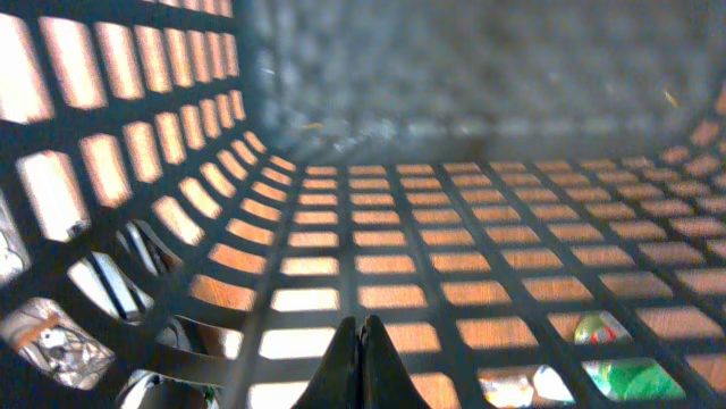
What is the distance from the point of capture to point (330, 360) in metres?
0.071

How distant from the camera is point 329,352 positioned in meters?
0.074

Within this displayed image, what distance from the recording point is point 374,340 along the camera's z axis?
0.261 feet
